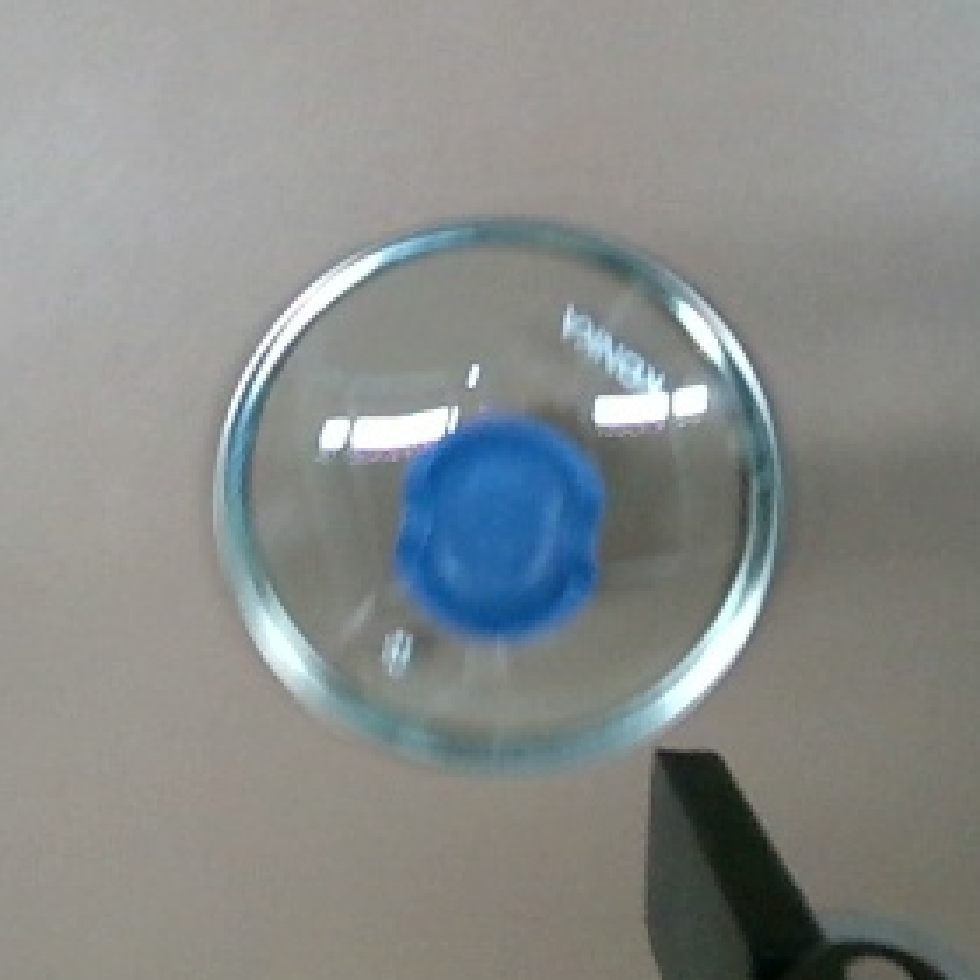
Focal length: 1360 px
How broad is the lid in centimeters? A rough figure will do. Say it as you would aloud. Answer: seventeen centimetres
